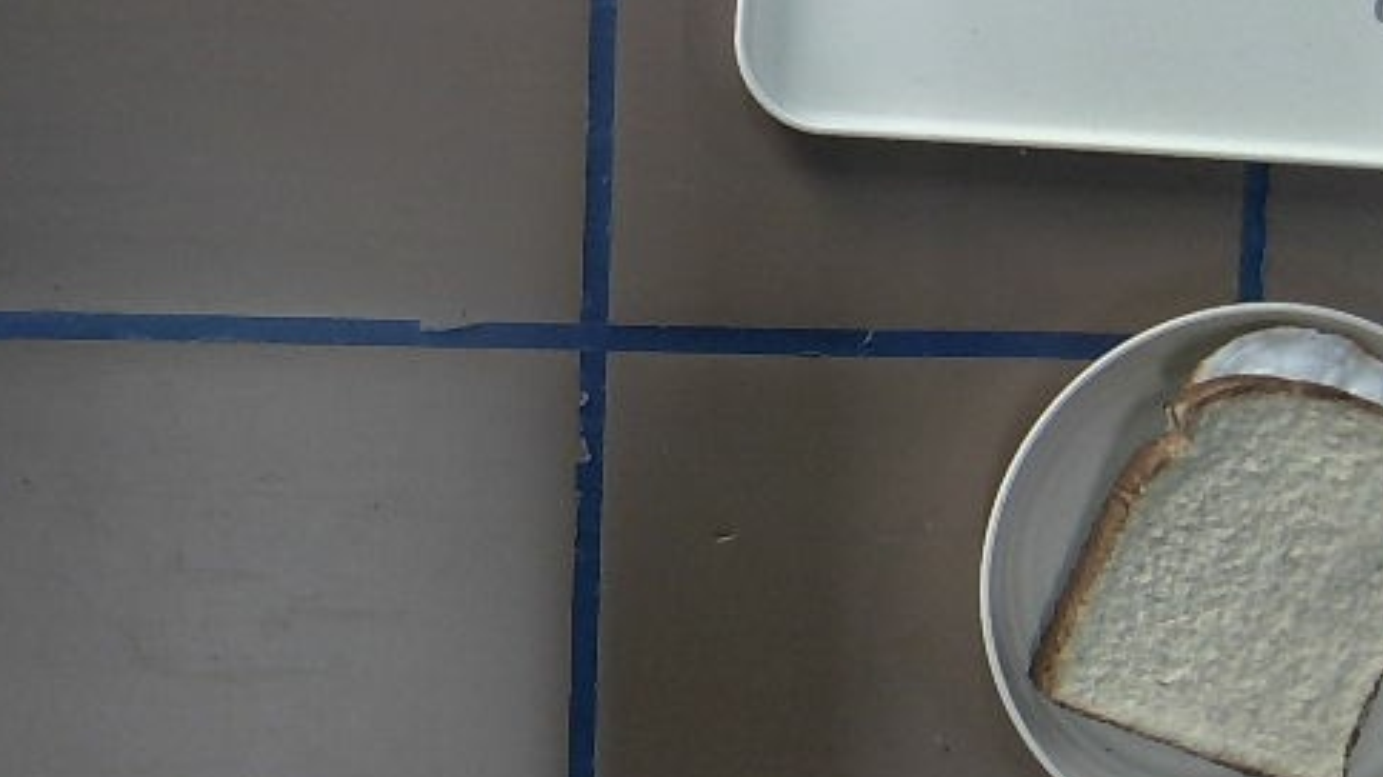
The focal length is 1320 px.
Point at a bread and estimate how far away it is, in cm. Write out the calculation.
Position in the image: (1244, 592)
Opposite edges: (1177, 744), (1336, 389)
Size in the image = √((1336 − 1177)² + (744 − 389)²) = 389 px
Physical size ≈ 13.3 cm
Depth = focal length × physical size ÷ size in the image = 1320 × 13.3 ÷ 389 = 45.1 cm
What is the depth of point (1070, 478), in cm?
48.5
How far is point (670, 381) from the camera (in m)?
0.49
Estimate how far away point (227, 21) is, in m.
0.48
